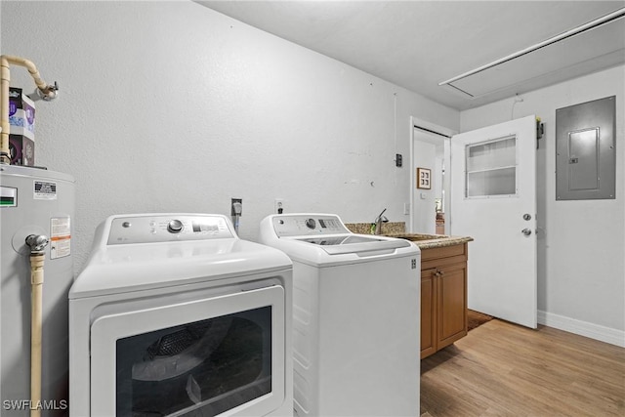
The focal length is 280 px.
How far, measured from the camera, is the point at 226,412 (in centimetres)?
92

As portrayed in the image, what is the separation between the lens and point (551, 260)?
280cm

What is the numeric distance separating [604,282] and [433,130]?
6.79 ft

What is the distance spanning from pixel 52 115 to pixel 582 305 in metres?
4.14

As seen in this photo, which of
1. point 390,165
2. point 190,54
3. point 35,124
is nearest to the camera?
point 35,124

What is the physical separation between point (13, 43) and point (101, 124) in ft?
1.42

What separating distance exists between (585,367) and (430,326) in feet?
3.85

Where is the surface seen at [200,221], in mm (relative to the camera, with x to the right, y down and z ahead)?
(-569, 65, 1424)

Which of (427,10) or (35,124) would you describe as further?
(427,10)

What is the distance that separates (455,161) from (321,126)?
6.41ft

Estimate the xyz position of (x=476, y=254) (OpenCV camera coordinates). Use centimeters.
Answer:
(183, 51, 313)

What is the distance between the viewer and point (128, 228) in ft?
4.07

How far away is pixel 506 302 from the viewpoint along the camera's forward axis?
112 inches

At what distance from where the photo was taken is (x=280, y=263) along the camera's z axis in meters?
1.04

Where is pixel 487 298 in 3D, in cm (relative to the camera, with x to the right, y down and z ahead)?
(189, 97, 302)

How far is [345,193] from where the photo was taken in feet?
7.69

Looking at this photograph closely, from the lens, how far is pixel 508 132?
2.86 metres

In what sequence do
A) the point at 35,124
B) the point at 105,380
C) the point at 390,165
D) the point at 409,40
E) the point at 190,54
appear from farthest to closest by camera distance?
the point at 390,165
the point at 409,40
the point at 190,54
the point at 35,124
the point at 105,380

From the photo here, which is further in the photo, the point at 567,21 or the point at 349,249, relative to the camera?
the point at 567,21

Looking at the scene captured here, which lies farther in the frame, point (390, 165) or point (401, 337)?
point (390, 165)

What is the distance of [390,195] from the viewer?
2.69m

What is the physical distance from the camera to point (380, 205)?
261 cm

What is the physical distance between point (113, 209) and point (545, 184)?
3671mm
